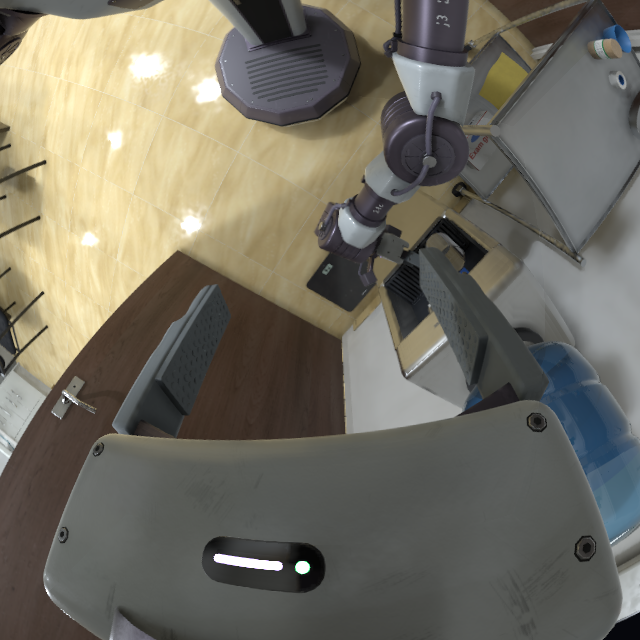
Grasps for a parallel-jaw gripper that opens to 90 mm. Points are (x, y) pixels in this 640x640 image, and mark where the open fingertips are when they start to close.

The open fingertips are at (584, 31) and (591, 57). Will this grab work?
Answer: No

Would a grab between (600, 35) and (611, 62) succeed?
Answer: Yes

